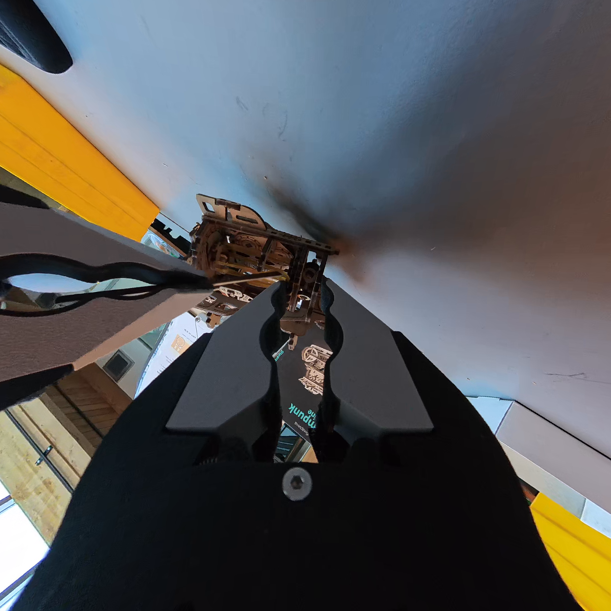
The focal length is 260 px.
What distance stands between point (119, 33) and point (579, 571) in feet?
1.846

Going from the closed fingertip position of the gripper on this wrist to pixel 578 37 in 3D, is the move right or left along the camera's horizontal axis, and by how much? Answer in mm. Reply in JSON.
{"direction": "right", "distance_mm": 45}

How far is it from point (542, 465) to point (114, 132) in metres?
0.472

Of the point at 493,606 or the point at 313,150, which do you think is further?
the point at 313,150

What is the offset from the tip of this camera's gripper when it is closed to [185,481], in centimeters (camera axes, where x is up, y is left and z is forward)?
(-4.9, 2.3, -10.2)

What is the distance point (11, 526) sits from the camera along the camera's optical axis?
2.834m

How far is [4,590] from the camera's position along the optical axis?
7.947 feet

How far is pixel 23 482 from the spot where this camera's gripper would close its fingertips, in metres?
4.774

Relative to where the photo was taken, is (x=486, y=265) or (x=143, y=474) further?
(x=486, y=265)

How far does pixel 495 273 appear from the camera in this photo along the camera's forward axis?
98 mm

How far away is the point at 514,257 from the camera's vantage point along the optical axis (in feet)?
0.283

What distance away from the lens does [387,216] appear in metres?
0.109

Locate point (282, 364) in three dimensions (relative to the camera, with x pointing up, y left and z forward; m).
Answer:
(-0.099, 0.039, 0.429)

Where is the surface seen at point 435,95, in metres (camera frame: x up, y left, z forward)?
(0.050, -0.031, 0.061)

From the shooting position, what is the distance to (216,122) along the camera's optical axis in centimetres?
12.9

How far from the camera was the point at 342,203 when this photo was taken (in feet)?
0.397

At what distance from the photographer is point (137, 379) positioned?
4.246 metres

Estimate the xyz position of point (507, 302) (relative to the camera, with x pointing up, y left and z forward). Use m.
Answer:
(0.001, -0.085, 0.107)

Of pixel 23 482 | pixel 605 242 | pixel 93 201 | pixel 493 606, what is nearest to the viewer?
pixel 493 606

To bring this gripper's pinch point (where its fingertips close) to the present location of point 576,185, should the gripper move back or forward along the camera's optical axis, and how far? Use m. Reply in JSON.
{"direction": "back", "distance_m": 0.094}

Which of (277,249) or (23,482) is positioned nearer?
(277,249)

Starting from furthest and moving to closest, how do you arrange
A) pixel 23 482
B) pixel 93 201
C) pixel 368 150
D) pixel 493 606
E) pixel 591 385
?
pixel 23 482 → pixel 93 201 → pixel 591 385 → pixel 368 150 → pixel 493 606

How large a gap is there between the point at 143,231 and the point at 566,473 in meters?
0.696

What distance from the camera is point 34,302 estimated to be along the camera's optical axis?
3.675 m

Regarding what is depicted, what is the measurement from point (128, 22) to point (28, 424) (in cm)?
475.3

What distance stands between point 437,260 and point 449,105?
0.208 ft

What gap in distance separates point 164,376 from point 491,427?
9.24 inches
